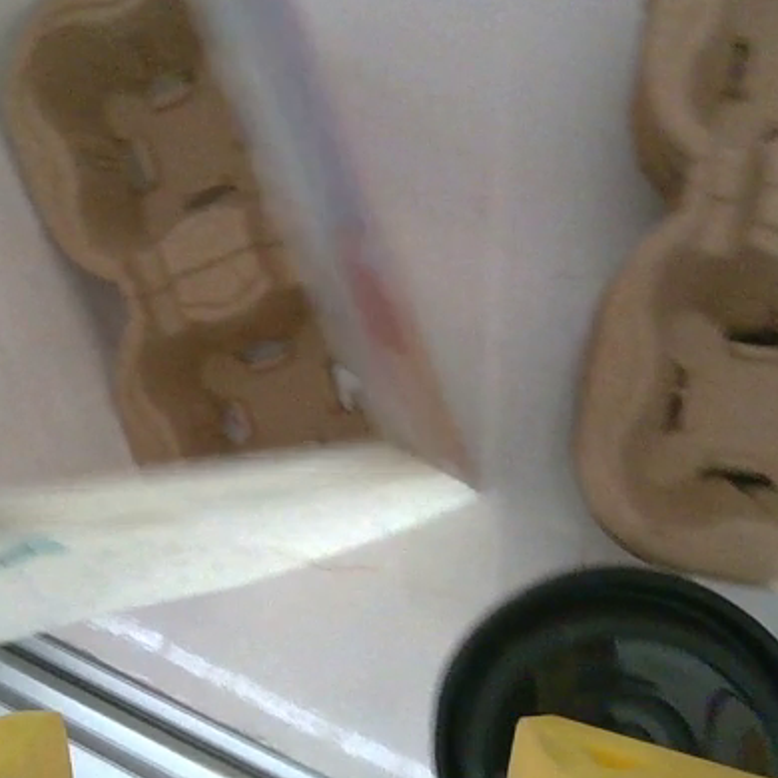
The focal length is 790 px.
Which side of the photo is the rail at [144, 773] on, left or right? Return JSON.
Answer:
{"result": "left"}
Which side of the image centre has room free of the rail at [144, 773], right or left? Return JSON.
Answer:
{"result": "right"}
